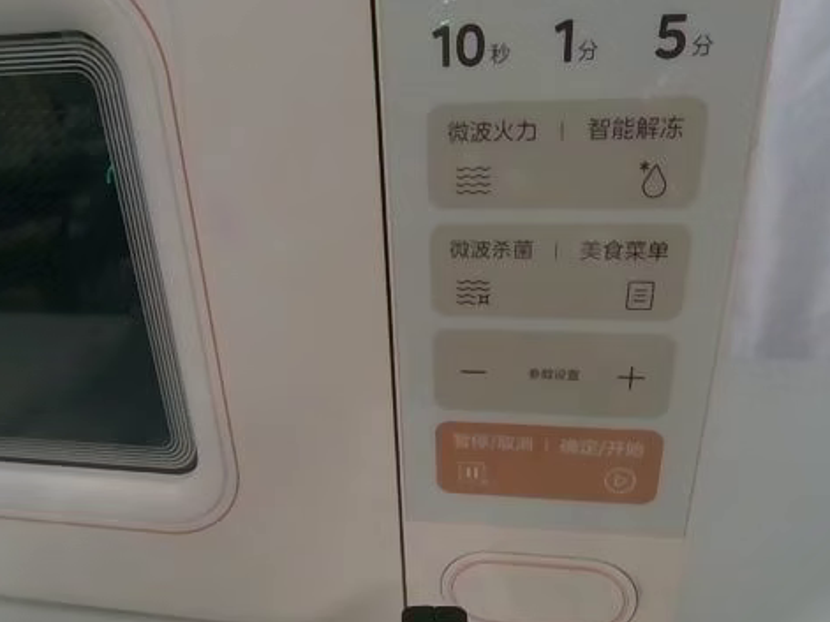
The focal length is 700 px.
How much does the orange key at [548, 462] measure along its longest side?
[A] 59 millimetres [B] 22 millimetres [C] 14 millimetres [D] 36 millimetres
A

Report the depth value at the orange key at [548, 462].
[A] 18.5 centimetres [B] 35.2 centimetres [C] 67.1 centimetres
A

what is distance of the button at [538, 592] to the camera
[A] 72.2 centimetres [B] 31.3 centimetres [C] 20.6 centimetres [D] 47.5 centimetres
C

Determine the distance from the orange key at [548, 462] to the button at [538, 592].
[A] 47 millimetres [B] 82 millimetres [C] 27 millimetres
A

